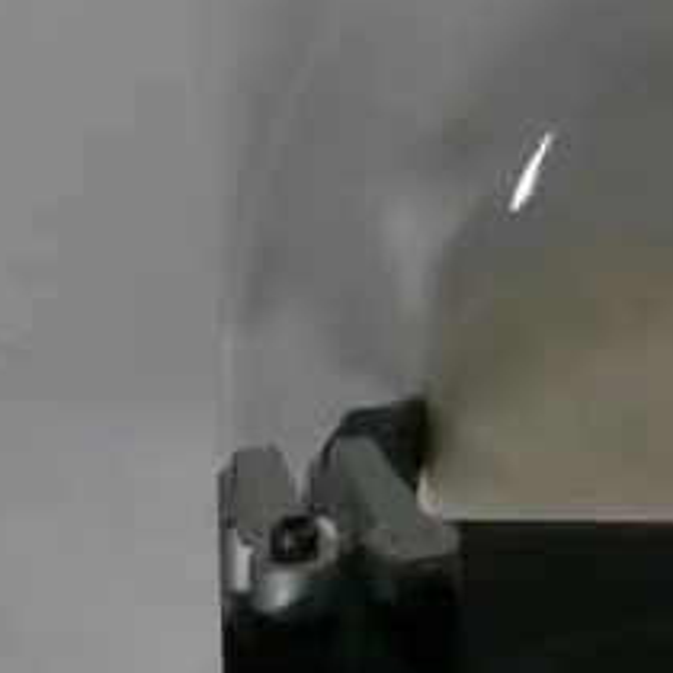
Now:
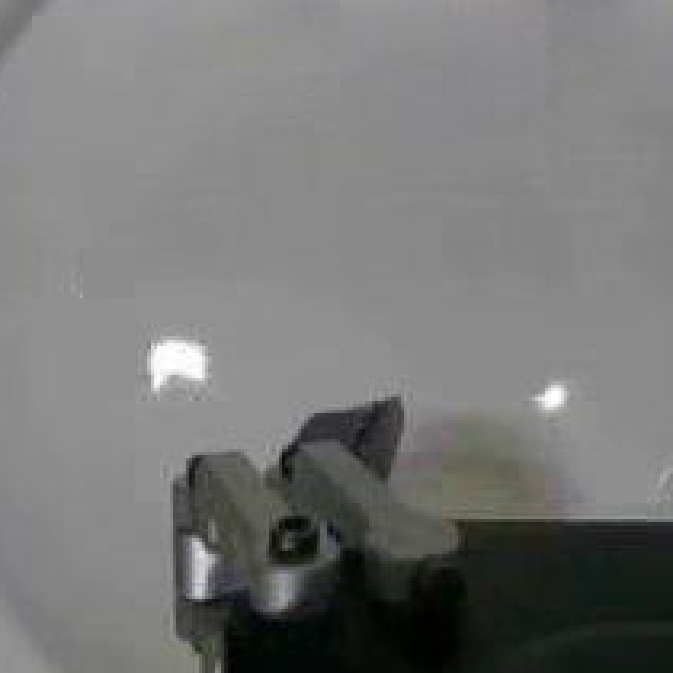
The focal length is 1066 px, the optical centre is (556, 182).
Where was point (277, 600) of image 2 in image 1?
on the gripper
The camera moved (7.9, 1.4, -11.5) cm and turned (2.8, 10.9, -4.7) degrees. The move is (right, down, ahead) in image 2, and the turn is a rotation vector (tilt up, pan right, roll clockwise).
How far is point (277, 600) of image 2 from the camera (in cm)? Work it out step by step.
Match in image 1: it moves with the camera, so can't triangulate
Depth ≈ 14.1 cm
